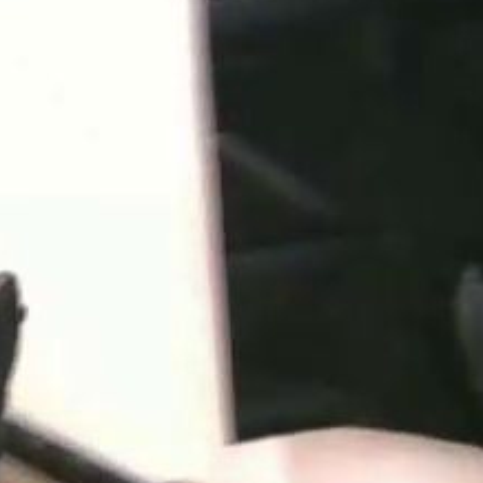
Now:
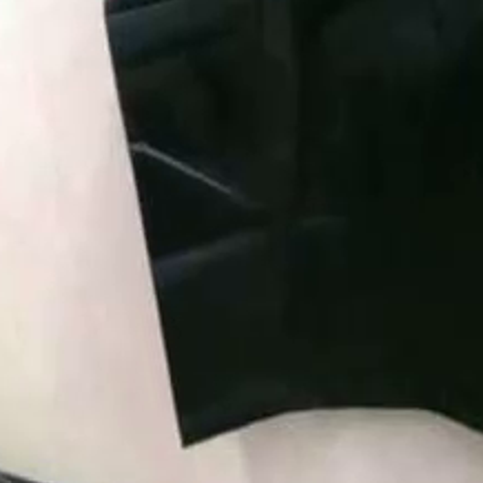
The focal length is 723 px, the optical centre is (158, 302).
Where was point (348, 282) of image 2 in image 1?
[420, 307]
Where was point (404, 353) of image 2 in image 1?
[470, 389]
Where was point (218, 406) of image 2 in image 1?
[273, 410]
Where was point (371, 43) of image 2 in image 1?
[475, 68]
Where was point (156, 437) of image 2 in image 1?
[202, 430]
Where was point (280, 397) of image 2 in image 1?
[335, 410]
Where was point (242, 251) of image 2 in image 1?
[314, 258]
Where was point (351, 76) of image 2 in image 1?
[449, 99]
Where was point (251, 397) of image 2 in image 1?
[306, 406]
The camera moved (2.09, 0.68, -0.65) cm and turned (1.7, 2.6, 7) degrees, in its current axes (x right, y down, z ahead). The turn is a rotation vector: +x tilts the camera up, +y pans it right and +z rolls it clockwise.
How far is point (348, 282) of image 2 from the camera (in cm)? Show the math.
Same point in image 1: (420, 307)
Lens distortion: small
With the camera's turn undone = (420, 307) rotated by (-1.7, -2.6, -7) degrees = (384, 299)
Disparity in x = 384 - 348 = 36 px
Pixels from centre = 384 - 158 = 226 px
Depth = (focal length × move right - pixels from centre × move ahead) / disparity = (723 × 2.09 - 226 × (-0.65)) / 36 = (1511.07 - (-146.9)) / 36 = 1657.97 / 36 = 46.1 cm
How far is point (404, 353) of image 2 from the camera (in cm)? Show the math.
Same point in image 1: (470, 389)
Lens distortion: small, but non-square pixels can throw off triangulation
Depth by eye ≈ 46.9 cm
